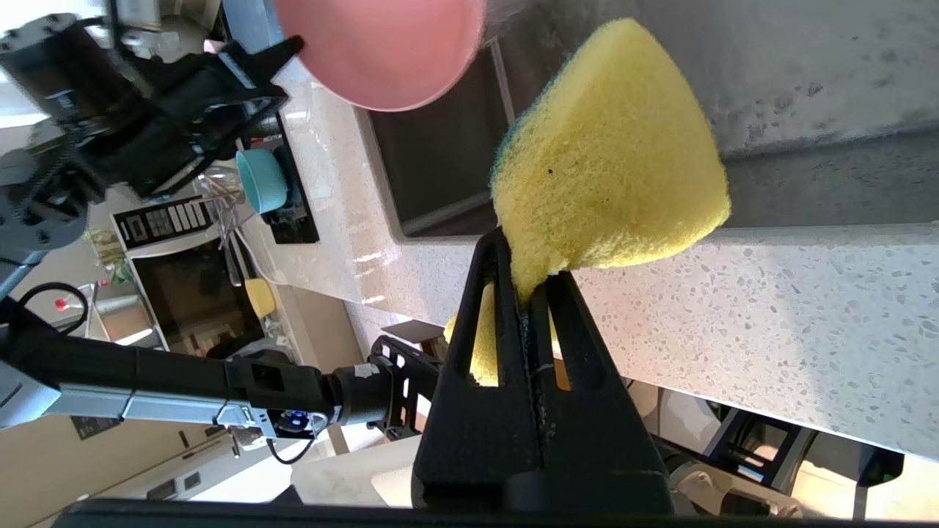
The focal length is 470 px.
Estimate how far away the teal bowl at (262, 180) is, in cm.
81.3
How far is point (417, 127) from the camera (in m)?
0.595
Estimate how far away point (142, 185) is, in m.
0.372
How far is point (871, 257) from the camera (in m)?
0.196
